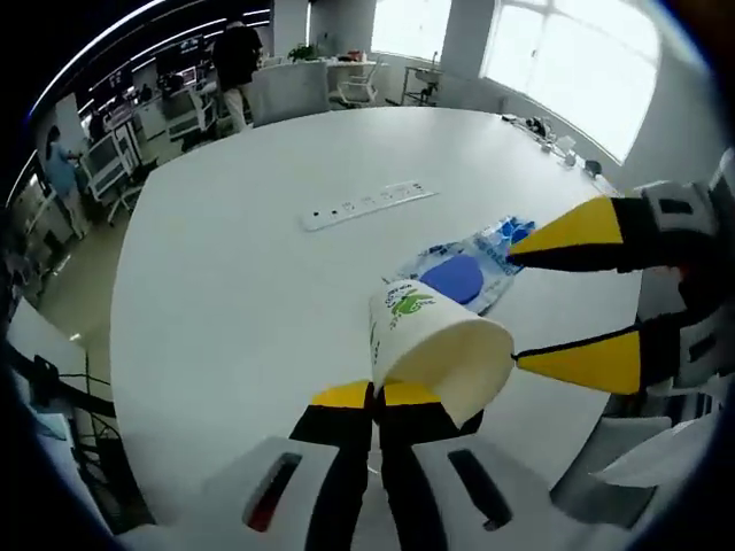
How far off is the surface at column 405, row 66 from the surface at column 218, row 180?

341.2 cm

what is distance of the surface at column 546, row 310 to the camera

34.5 cm

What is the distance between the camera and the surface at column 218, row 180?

47.5 cm

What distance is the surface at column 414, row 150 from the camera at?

61.0 cm

